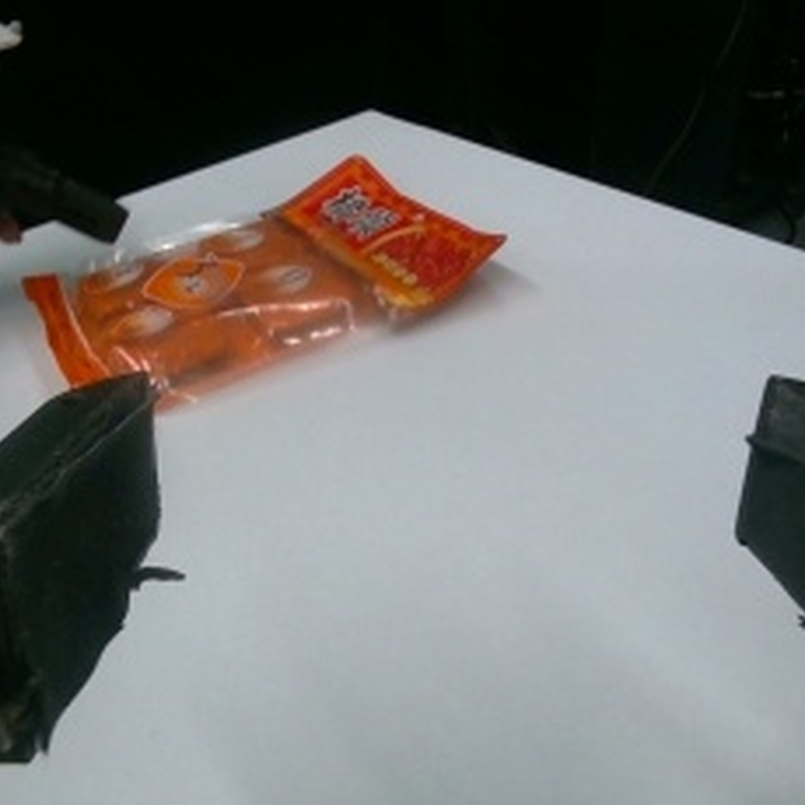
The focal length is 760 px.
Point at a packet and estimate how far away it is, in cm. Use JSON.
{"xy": [236, 292], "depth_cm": 43.6}
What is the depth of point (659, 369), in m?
0.380
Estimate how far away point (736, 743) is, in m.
0.231
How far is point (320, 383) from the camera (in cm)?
39.5
